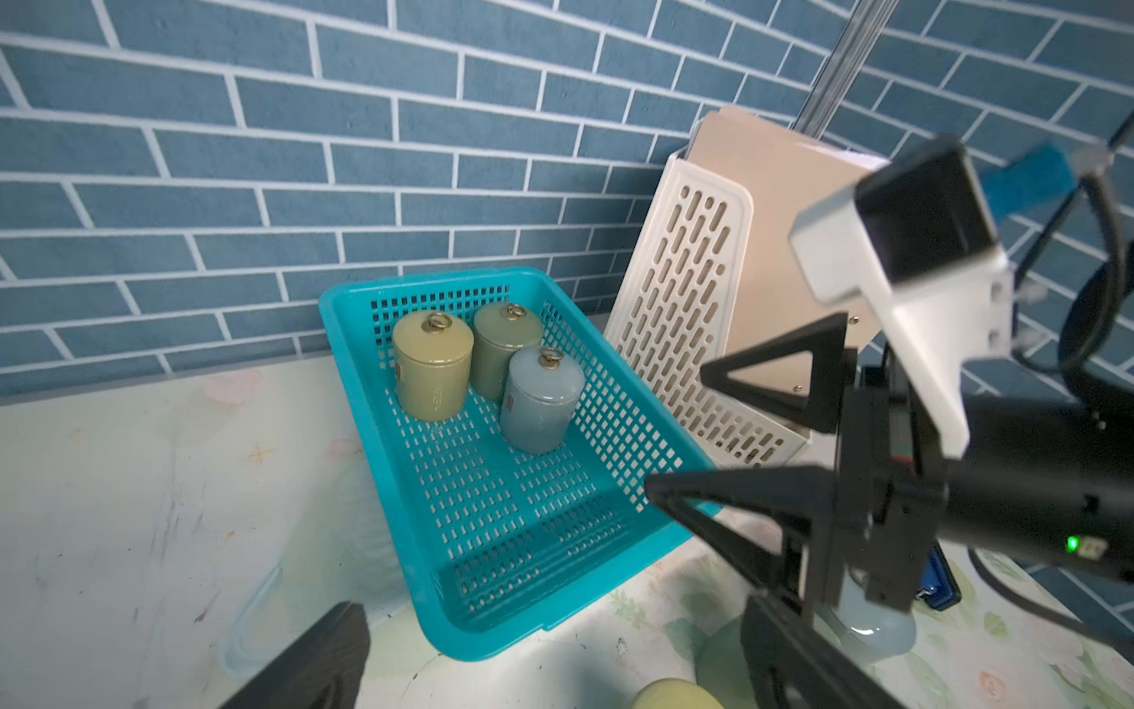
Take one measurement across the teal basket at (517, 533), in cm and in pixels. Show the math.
Physical span: about 25.5 cm
Endpoints: (376, 483), (653, 394)
Apparent span = sqrt((653 - 376)^2 + (483 - 394)^2) = 291 px
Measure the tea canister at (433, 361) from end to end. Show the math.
Physical span: about 11.2 cm
Endpoints: (433, 311), (433, 420)
Apparent span = 420 - 311 = 109 px
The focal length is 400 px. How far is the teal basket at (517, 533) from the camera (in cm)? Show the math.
Distance = focal length * physical span / apparent span = 400 * 25.5 / 291 = 35.1 cm
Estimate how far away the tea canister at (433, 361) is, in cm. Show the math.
Distance = focal length * physical span / apparent span = 400 * 11.2 / 109 = 41.1 cm
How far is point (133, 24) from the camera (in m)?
0.274
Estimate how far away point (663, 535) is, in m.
0.298
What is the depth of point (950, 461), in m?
0.135
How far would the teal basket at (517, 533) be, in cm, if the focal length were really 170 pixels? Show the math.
Distance = focal length * physical span / apparent span = 170 * 25.5 / 291 = 14.9 cm
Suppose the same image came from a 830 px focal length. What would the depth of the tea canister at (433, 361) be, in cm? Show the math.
Distance = focal length * physical span / apparent span = 830 * 11.2 / 109 = 85.3 cm
